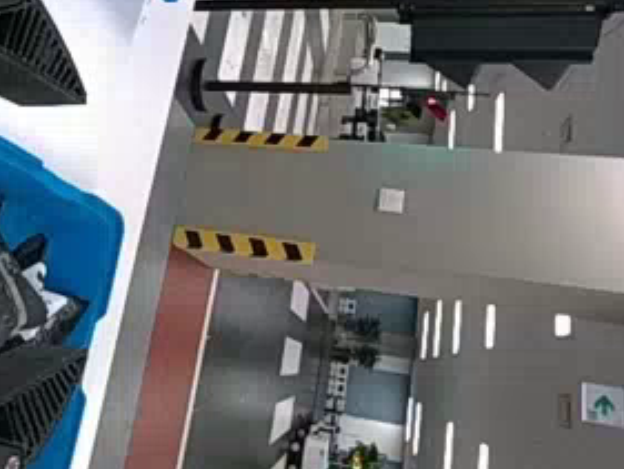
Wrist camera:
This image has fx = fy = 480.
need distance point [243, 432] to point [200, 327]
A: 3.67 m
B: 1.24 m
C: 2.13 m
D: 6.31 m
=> C
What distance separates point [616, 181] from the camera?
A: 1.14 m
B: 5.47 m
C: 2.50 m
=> C
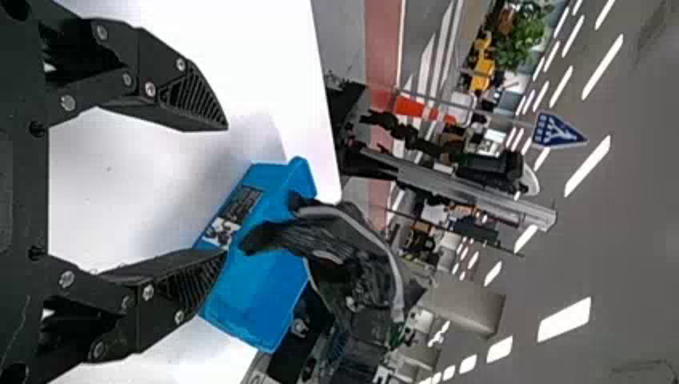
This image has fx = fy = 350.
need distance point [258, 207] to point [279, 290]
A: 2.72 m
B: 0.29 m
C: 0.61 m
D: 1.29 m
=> B
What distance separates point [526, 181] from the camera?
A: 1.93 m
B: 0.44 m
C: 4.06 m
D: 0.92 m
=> A
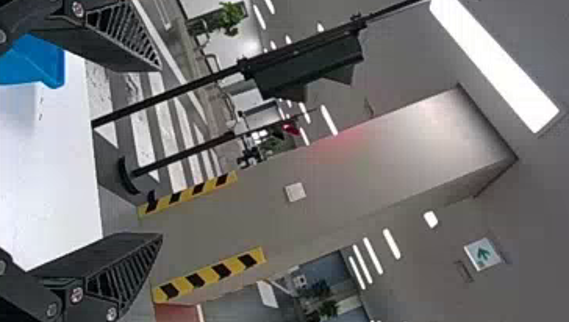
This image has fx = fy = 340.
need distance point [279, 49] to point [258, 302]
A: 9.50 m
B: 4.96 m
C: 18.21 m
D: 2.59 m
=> B
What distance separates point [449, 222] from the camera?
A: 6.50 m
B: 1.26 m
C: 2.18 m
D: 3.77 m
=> D
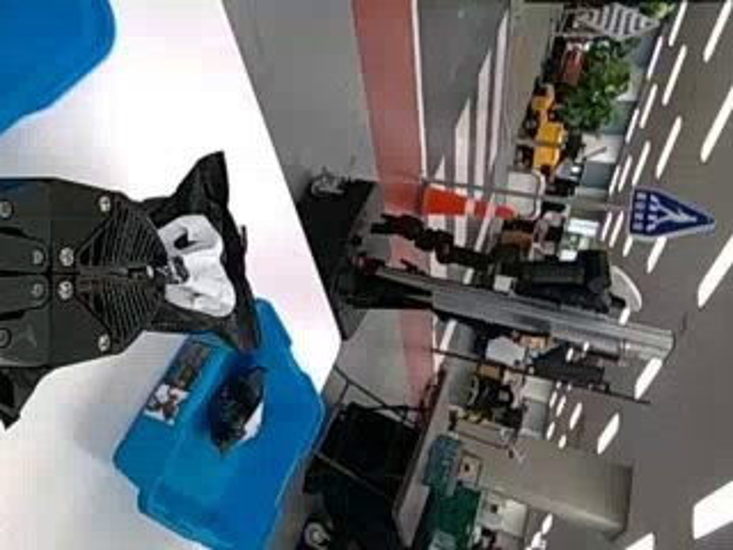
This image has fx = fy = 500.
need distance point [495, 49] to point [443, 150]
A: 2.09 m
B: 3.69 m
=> A
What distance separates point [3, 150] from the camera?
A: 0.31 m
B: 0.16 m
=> A
